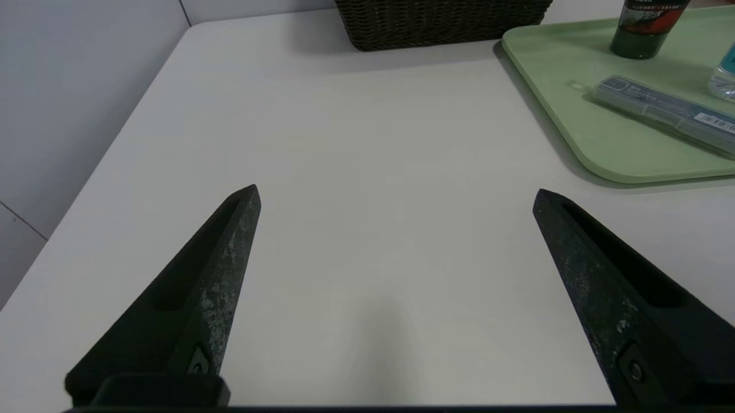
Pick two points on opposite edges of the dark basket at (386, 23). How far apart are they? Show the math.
Physical size ≈ 21.9 cm
Edge pixels: (344, 25), (525, 25)
Apparent size = 525 - 344 = 181 px
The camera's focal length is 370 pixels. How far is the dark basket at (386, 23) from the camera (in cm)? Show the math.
Depth = focal length × physical size / apparent size = 370 × 21.9 / 181 = 44.8 cm
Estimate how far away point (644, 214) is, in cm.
25.7
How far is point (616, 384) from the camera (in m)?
0.083
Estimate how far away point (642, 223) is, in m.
0.252
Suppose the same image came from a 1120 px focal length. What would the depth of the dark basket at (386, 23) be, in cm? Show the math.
Depth = focal length × physical size / apparent size = 1120 × 21.9 / 181 = 135.5 cm
